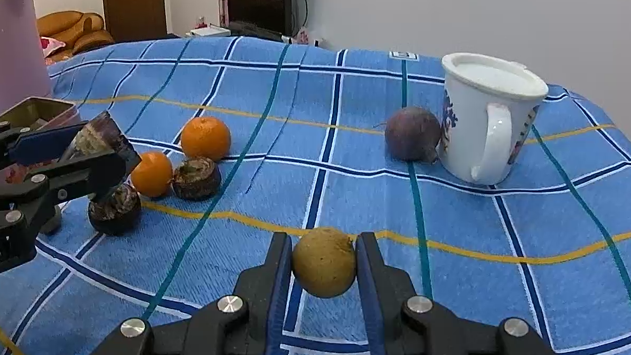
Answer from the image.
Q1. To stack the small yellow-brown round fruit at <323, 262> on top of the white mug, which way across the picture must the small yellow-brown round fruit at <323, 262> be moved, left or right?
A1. Right

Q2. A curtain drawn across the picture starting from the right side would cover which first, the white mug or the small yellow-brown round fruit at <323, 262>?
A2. The white mug

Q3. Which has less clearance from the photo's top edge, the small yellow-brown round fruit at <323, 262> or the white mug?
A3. The white mug

